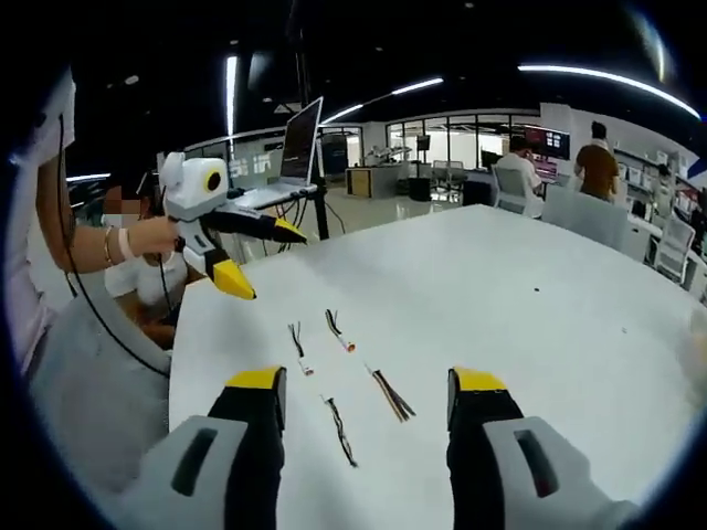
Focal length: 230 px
Q1. how far away is the spot at pixel 265,129 from the camera in this shot
Use metres.
A1. 4.60

Q2. Is the spot at pixel 317,210 nearer the camera than the spot at pixel 240,321, or is it the reverse?
A2. spot at pixel 240,321

Q3. how far away is the spot at pixel 408,141 from the camera in this shot
Use metres.
A3. 5.43

Q4. Is the spot at pixel 483,136 located more distant from the camera compared to the spot at pixel 261,424? True or false?
A4. True.

Q5. Give me the range from the camera to the spot at pixel 346,193. Use metres.
A5. 5.27

Q6. I need the actual distance from the spot at pixel 240,321 to the spot at pixel 265,129, not the on-screen one. Use metres.
A6. 5.90

Q7. For the log: distance between the spot at pixel 483,136 and the spot at pixel 346,193 (metres)?
A7. 3.67

